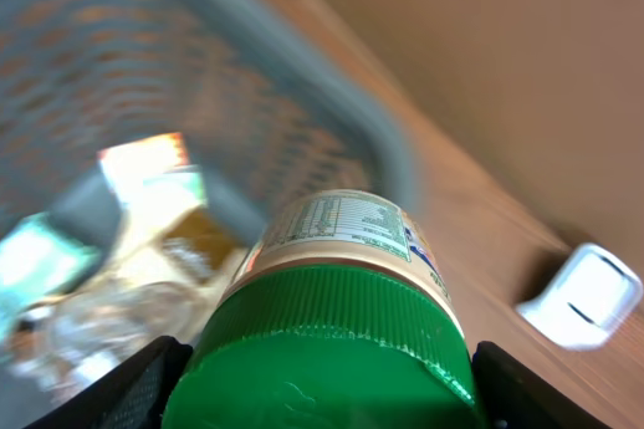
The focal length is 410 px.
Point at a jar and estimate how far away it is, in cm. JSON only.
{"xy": [347, 236], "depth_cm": 10.1}
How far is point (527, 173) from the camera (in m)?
0.596
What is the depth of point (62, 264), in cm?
40.4
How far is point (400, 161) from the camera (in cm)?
27.2
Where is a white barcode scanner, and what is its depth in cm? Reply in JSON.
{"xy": [582, 296], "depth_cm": 54.1}
